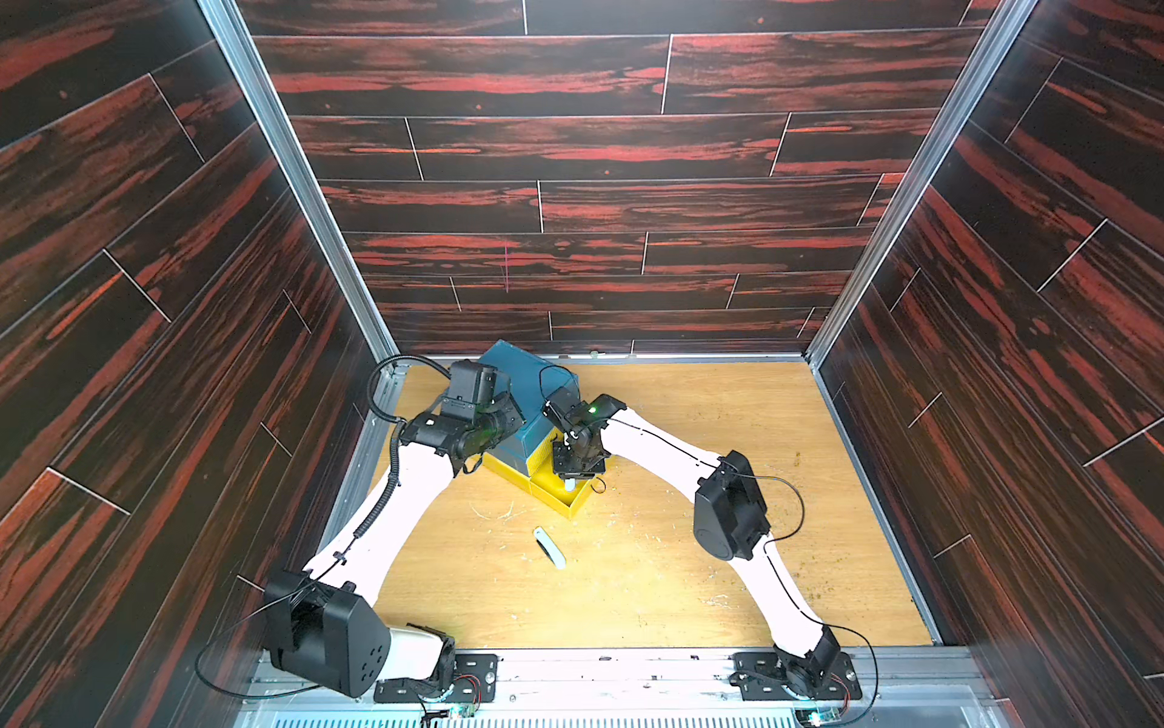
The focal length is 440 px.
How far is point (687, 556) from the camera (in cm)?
88.9
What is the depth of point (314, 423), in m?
0.93
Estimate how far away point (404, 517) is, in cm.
48.0
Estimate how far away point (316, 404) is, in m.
0.95
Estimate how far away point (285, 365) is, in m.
0.84
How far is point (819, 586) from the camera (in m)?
0.85
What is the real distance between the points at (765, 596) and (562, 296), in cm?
77.3
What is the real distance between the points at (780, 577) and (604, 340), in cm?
75.2
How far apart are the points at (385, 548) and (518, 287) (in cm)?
75.4
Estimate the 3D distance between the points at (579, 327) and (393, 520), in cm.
79.9
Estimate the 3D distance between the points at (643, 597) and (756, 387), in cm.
63.2
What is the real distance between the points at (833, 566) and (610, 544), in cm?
44.0
